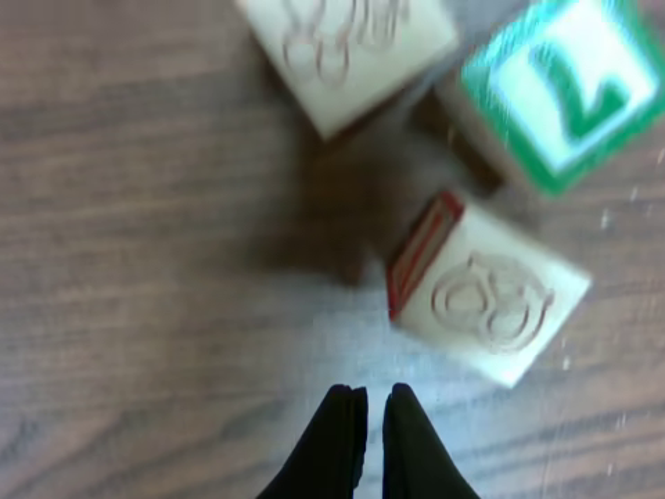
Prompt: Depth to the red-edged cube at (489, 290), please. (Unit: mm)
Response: 88 millimetres

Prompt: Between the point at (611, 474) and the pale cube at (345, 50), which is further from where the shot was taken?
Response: the point at (611, 474)

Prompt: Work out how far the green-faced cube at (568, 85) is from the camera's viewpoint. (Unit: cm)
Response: 8 centimetres

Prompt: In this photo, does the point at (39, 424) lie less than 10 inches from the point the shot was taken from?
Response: yes

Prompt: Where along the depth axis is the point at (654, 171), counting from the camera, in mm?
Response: 107 millimetres

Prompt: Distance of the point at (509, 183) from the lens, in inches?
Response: 4 inches

